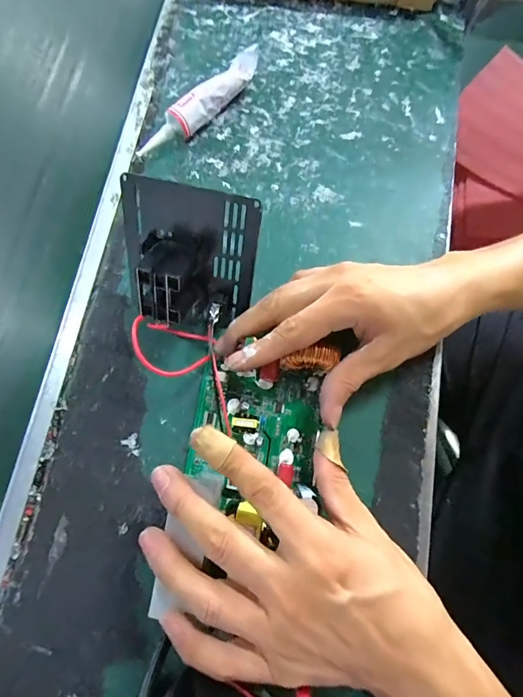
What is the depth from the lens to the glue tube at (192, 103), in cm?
32.2
